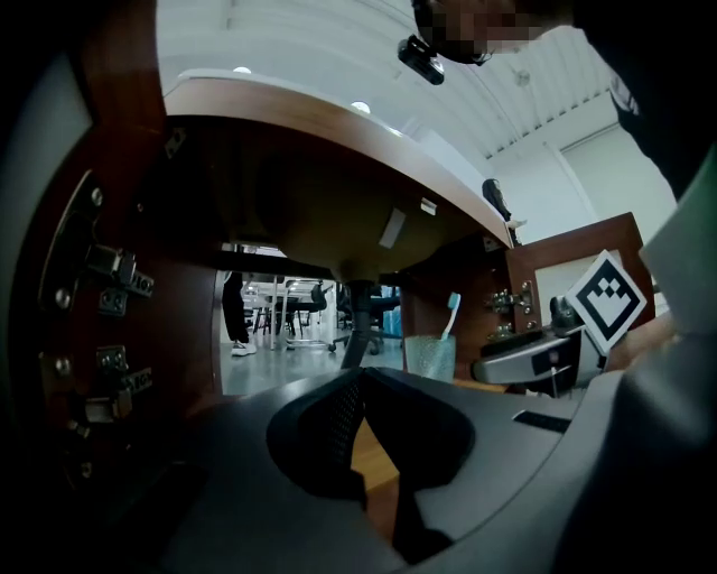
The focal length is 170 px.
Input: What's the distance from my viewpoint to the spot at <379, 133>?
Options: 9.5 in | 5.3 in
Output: 5.3 in
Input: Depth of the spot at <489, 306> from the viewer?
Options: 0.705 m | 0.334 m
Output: 0.334 m
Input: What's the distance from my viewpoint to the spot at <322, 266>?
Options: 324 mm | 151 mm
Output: 324 mm
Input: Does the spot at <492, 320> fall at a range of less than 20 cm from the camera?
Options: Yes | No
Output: No
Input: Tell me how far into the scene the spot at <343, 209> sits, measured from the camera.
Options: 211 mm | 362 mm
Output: 211 mm
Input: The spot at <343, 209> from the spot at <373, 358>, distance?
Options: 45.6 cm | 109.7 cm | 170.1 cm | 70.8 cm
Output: 109.7 cm
